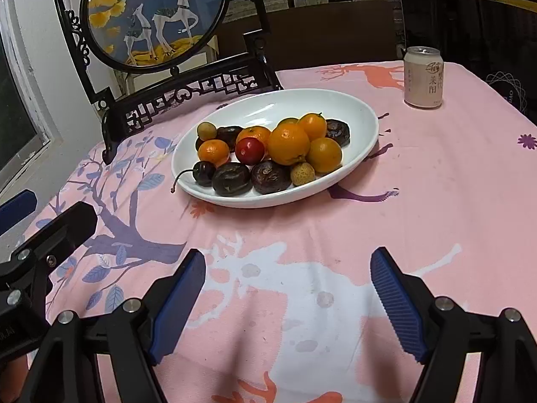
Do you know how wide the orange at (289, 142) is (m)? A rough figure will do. About 0.04 metres, judging by the image.
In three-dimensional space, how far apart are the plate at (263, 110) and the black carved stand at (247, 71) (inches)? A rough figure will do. roughly 6 inches
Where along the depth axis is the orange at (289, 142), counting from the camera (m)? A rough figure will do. Its depth is about 0.24 metres.
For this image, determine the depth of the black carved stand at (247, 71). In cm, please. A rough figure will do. It's roughly 49 centimetres from the lens.
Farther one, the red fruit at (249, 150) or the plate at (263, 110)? The plate, by depth.
